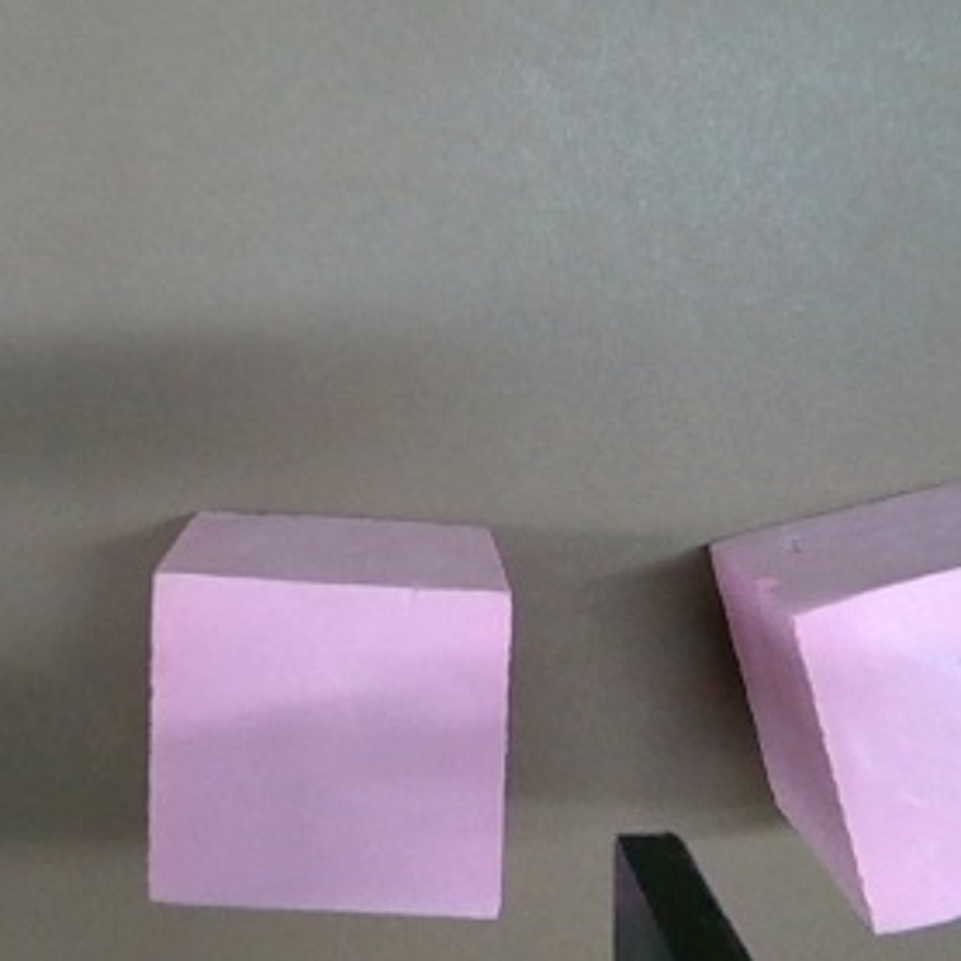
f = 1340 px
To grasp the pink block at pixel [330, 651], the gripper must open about 6.0 centimeters.
